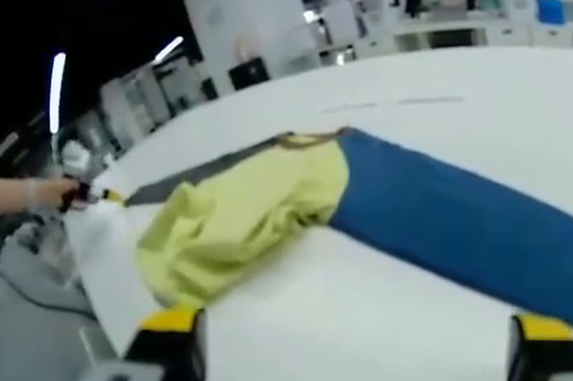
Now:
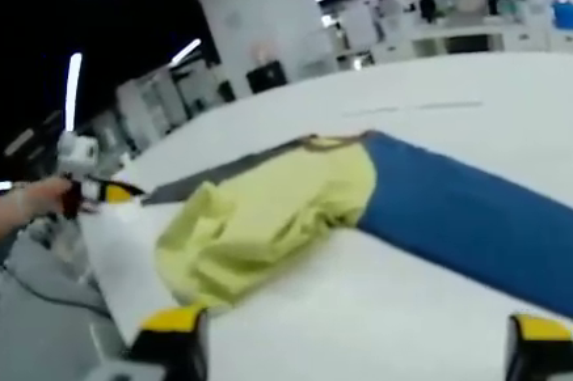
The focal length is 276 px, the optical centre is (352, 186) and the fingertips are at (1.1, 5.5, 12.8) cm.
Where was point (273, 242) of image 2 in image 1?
[246, 241]
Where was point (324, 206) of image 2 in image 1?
[296, 204]
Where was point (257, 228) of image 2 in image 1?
[232, 228]
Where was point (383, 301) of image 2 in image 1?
[353, 300]
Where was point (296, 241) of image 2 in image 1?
[268, 241]
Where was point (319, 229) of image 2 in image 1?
[291, 228]
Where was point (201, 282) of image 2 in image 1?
[179, 283]
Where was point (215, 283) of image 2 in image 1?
[193, 284]
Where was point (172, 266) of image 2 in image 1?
[152, 267]
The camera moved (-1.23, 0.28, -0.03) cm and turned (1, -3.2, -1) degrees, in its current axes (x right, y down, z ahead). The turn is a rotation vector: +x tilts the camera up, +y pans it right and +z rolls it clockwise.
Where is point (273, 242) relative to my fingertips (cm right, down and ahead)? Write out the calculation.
Match in image 1: (246, 241)
Lens distortion: too large to triangulate
Estimated depth ≈ 23.0 cm
Right of the camera ≈ -6.8 cm
Down from the camera ≈ 4.8 cm
From the fingertips = (right, down, depth) − fingertips = (-6.8, 4.8, 23.0) − (1.1, 5.5, 12.8) = (-7.9, -0.7, 10.2) cm
Would closing now pinch that exact spot? no
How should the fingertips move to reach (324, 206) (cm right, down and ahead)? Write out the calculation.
Match in image 1: (296, 204)
Lens distortion: small
Corrected for the turn = (296, 204) rotated by (-1, 3.2, 1) degrees = (311, 208)
Shift in x = 311 − 324 = -13 px
Pixels from centre = 311 − 352 = -41 px
Depth = (focal length × move right − pixels from centre × move ahead) ÷ shift = (276 × (-1.23) − (-41) × (-0.03)) ÷ (-13) = (-339.48 − 1.23) ÷ (-13) = -340.71 ÷ (-13) = 26.2 cm
Right of the camera = (x − centre x) × depth ÷ focal length = (324 − 352) × 26.2 ÷ 276 = -2.7 cm
Down from the camera = (y − centre y) × depth ÷ focal length = (206 − 186) × 26.2 ÷ 276 = 1.9 cm
From the fingertips = (right, down, depth) − fingertips = (-2.7, 1.9, 26.2) − (1.1, 5.5, 12.8) = (-3.8, -3.6, 13.4) cm
Would closing now pinch that exact spot? no
